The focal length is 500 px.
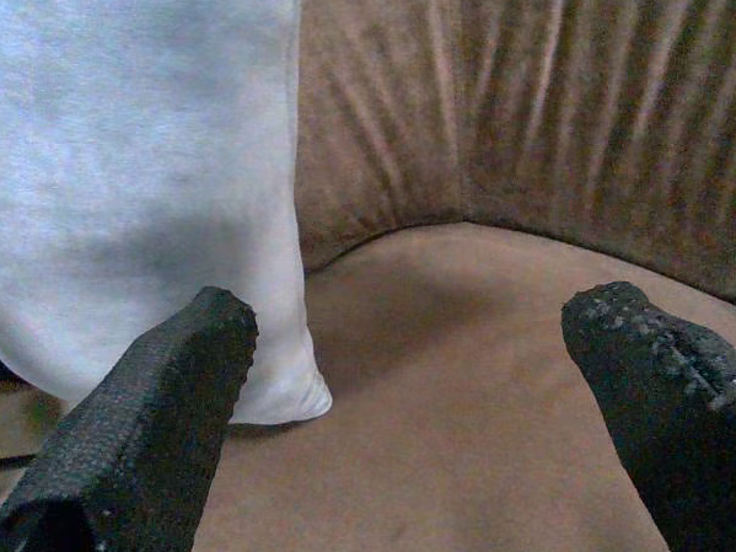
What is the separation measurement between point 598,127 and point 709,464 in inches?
18.76

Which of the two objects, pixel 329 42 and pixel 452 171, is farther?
pixel 452 171

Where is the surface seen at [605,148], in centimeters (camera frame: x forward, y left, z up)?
(47.8, -23.2, 12.5)

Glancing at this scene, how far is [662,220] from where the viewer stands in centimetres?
48.6

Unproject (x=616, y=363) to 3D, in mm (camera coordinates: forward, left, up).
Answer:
(85, -43, -15)

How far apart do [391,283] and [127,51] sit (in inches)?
15.51

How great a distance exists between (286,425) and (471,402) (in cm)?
16.0

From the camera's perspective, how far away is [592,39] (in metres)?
0.448

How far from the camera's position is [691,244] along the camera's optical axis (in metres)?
0.484

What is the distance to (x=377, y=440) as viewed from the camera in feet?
1.325

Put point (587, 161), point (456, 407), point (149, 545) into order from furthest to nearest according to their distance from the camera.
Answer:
point (587, 161) → point (456, 407) → point (149, 545)

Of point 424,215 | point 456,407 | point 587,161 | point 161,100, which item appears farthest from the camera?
point 424,215

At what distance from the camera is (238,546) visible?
0.378m

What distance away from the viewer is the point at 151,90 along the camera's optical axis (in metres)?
0.178

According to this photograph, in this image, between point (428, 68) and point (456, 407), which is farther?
point (428, 68)

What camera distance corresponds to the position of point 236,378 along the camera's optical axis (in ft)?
0.310

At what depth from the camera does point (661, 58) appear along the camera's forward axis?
428mm

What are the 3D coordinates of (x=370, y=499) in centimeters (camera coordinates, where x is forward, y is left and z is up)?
(37.6, -0.2, -17.1)

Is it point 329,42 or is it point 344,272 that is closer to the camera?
point 329,42

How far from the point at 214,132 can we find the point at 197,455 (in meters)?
0.153

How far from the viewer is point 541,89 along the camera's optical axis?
0.480 metres

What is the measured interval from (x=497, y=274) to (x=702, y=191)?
0.665 feet

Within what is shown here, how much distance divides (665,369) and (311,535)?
35.8 centimetres
